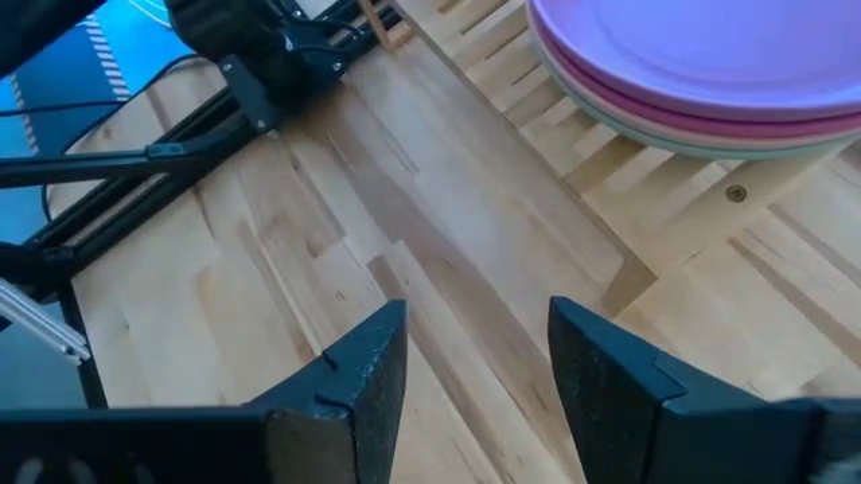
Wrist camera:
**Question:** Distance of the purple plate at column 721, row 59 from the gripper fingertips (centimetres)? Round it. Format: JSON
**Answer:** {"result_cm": 17}

